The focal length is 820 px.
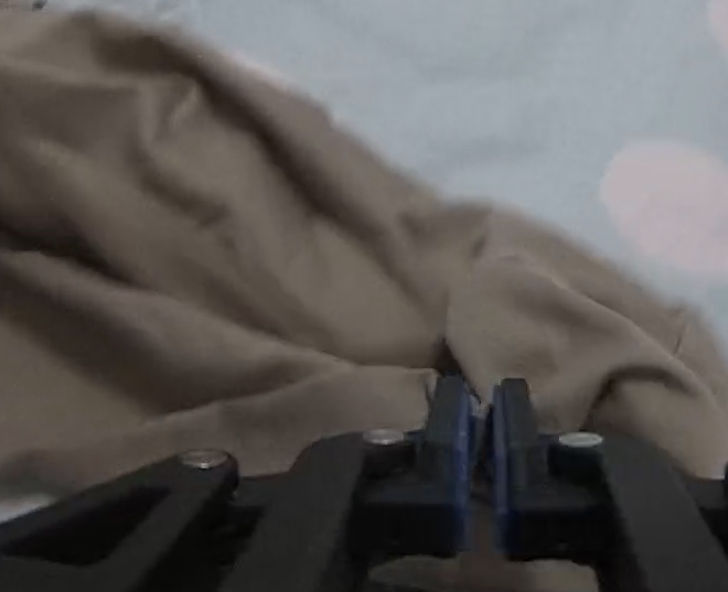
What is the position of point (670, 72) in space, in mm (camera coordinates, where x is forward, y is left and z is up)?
(355, -141, 103)

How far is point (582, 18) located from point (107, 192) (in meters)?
0.254

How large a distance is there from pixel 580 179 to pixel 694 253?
54 millimetres

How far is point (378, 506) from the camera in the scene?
0.290 ft

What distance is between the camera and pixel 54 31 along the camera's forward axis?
0.220m

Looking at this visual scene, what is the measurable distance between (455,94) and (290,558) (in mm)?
276

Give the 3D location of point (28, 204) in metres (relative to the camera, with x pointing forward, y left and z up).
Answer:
(0.204, 0.089, 0.022)

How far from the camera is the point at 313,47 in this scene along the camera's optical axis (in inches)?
12.74

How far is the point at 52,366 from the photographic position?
20.9 cm

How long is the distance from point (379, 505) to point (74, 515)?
33 millimetres

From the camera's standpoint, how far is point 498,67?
0.335 meters

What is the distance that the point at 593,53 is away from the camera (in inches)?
13.86

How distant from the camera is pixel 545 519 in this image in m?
0.089

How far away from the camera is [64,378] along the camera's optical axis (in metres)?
0.208

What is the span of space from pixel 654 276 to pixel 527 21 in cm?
13.6

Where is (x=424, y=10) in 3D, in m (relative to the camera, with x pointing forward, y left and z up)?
(0.345, -0.024, 0.124)

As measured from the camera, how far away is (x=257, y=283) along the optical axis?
0.200 metres
